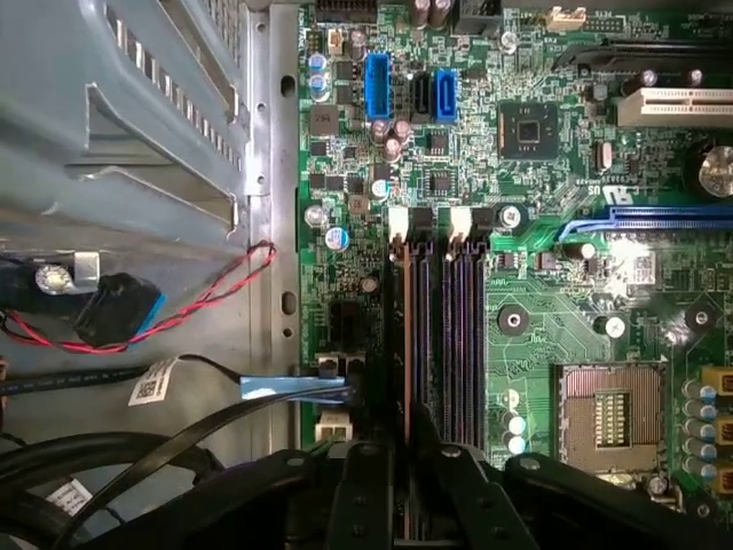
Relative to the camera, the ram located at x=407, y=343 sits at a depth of 147mm.
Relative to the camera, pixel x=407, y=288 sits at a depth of 149mm.
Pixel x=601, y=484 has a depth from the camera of 96mm.
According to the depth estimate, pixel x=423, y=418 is 141mm from the camera.
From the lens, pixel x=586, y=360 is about 174mm away.
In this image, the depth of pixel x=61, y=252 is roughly 107mm.
